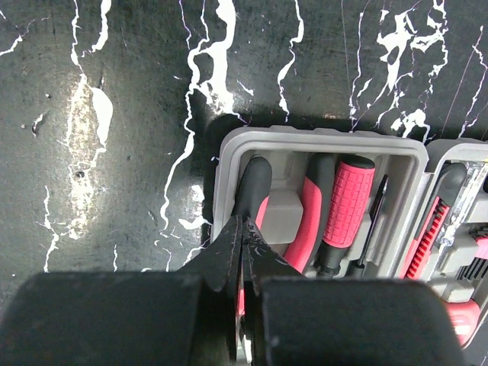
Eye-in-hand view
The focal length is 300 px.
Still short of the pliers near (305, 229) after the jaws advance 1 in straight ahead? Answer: nope
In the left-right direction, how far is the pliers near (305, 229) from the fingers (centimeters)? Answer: 3.7 cm to the right
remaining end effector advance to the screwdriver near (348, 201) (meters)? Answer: 0.022 m
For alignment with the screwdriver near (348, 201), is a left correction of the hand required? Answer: nope
